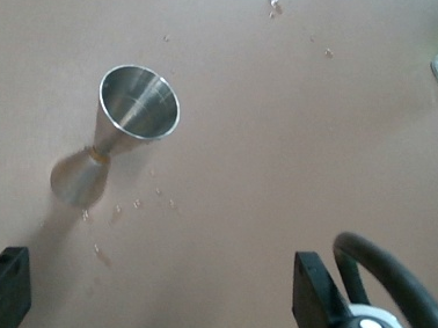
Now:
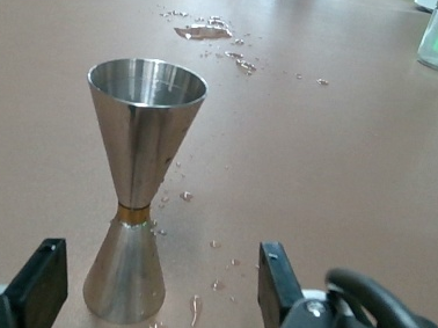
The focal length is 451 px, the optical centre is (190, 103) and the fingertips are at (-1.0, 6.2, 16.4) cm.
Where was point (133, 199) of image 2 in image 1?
[104, 151]
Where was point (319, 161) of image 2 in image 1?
[269, 135]
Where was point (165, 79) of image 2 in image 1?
[149, 107]
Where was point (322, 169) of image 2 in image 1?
[266, 143]
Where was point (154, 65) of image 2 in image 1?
[152, 88]
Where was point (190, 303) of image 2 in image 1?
[114, 208]
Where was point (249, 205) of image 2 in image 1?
[194, 152]
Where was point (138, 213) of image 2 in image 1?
[103, 158]
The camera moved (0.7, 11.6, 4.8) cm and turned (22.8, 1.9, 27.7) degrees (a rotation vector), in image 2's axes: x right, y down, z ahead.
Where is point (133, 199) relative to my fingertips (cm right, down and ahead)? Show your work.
Match in image 1: (104, 151)
Lens distortion: small
Without the rotation = (104, 151) rotated by (-22.8, -1.9, -27.7) degrees = (160, 392)
Shift in y = 392 - 199 = 193 px
Pixels from centre = 392 - 103 = 289 px
Depth = (focal length × move down - pixels from centre × move ahead) / shift = (451 × 11.6 - 289 × 4.8) / 193 = (5231.6 - 1387.2) / 193 = 3844.4 / 193 = 19.9 cm
Right of the camera = (x - centre x) × depth / focal length = (133 - 190) × 19.9 / 451 = -2.5 cm
Down from the camera = (y - centre y) × depth / focal length = (199 - 103) × 19.9 / 451 = 4.2 cm
From the fingertips = (right, down, depth) - fingertips = (-2.5, 4.2, 19.9) - (-1.0, 6.2, 16.4) = (-1.5, -2.0, 3.5) cm
Between the fingers? no
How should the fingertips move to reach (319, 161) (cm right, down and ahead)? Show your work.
Match in image 1: (269, 135)
Lens distortion: small
Without the rotation = (269, 135) rotated by (-22.8, -1.9, -27.7) degrees = (313, 279)
Shift in y = 279 - 161 = 118 px
Pixels from centre = 279 - 103 = 176 px
Depth = (focal length × move down - pixels from centre × move ahead) / shift = (451 × 11.6 - 176 × 4.8) / 118 = (5231.6 - 844.8) / 118 = 4386.8 / 118 = 37.2 cm
Right of the camera = (x - centre x) × depth / focal length = (319 - 190) × 37.2 / 451 = 10.6 cm
Down from the camera = (y - centre y) × depth / focal length = (161 - 103) × 37.2 / 451 = 4.8 cm
From the fingertips = (right, down, depth) - fingertips = (10.6, 4.8, 37.2) - (-1.0, 6.2, 16.4) = (11.6, -1.4, 20.8) cm
Between the fingers? no
